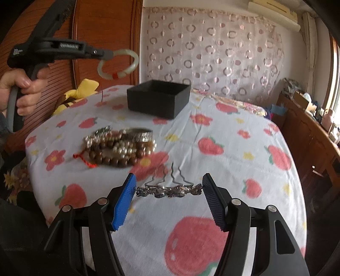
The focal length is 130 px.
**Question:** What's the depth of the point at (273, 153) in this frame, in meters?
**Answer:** The point at (273, 153) is at a depth of 0.219 m.

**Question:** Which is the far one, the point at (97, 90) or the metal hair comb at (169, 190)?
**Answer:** Of the point at (97, 90) and the metal hair comb at (169, 190), the more remote from the camera is the point at (97, 90).

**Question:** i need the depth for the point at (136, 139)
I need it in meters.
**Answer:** The point at (136, 139) is at a depth of 0.191 m.

